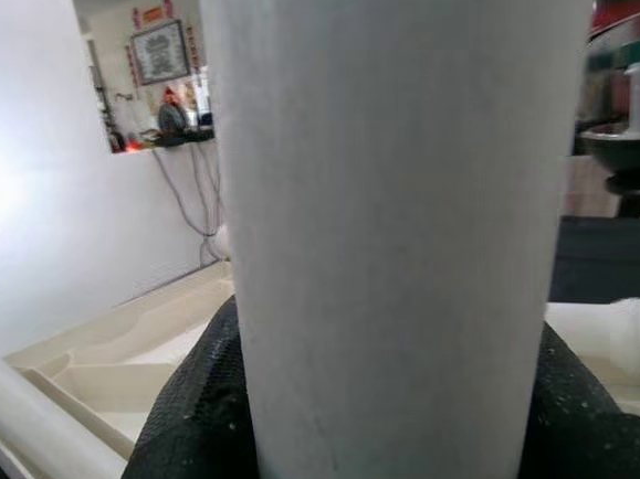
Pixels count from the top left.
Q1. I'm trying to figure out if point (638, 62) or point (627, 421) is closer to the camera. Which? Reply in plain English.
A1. Of point (638, 62) and point (627, 421), the one in front from the camera's view is point (627, 421).

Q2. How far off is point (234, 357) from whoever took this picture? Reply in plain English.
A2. Measured from the camera, point (234, 357) is 6.6 cm away.

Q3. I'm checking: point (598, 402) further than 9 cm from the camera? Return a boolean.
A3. false

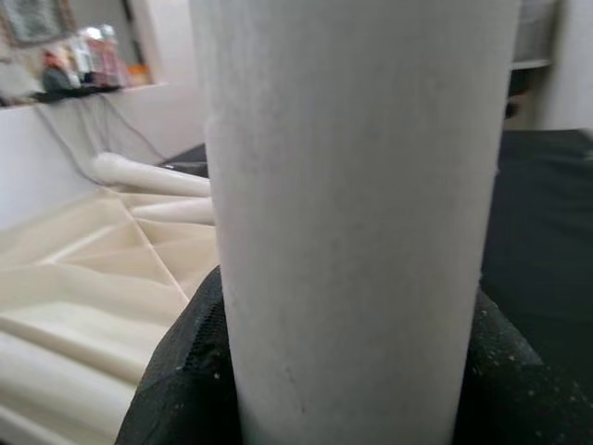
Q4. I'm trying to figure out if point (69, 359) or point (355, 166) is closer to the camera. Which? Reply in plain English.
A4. Of point (69, 359) and point (355, 166), the one in front from the camera's view is point (355, 166).

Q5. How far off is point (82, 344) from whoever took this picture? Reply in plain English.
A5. Measured from the camera, point (82, 344) is 28.2 cm away.

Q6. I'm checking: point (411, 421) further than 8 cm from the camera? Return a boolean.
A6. false

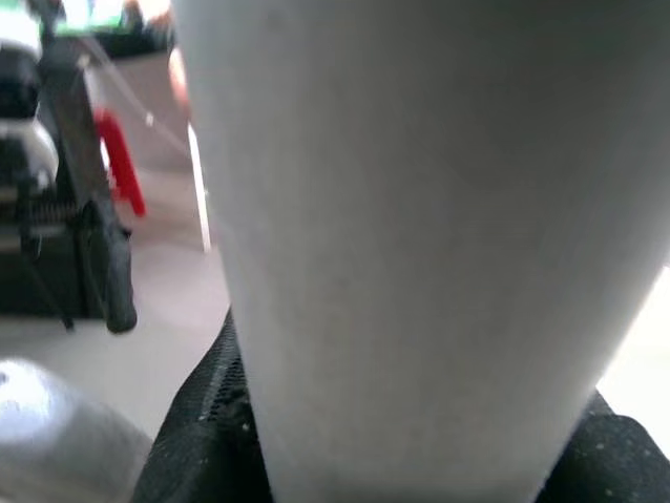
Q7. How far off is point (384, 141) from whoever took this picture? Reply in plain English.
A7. Measured from the camera, point (384, 141) is 4.7 cm away.

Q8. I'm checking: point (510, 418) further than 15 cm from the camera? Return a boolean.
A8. false

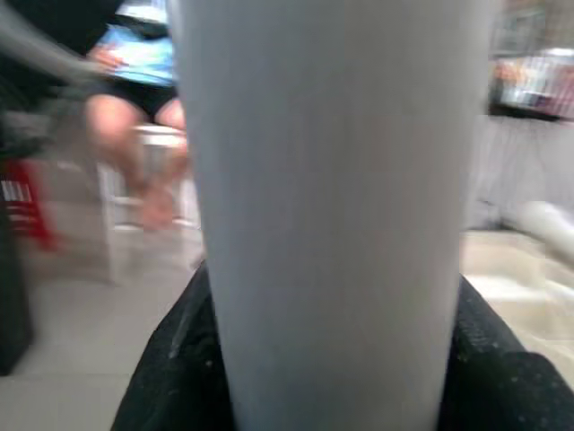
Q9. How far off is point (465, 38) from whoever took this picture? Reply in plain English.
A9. Measured from the camera, point (465, 38) is 5.2 cm away.

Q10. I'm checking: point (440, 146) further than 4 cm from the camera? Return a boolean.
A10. true

